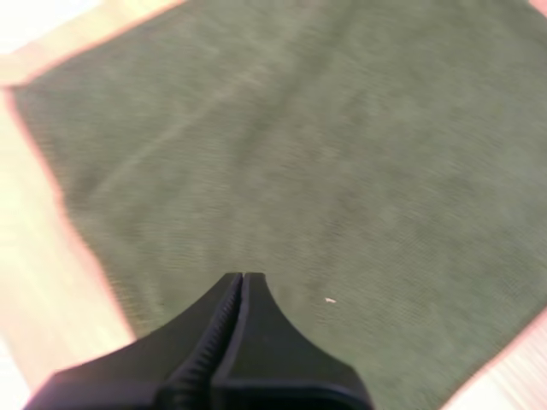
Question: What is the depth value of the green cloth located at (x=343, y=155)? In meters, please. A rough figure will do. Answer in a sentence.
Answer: From the lens, the green cloth located at (x=343, y=155) is about 0.24 meters away.

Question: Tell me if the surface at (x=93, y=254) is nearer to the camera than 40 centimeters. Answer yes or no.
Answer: yes

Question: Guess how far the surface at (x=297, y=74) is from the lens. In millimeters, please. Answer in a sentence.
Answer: Relative to the camera, the surface at (x=297, y=74) sits at a depth of 253 millimeters.

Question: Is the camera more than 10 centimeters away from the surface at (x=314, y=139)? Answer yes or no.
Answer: yes

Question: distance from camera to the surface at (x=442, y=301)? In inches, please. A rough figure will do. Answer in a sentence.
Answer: From the viewpoint of this photo, the surface at (x=442, y=301) is 8 inches away.

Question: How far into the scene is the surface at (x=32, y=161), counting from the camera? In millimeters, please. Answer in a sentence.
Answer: The surface at (x=32, y=161) has a depth from the camera of 228 millimeters.

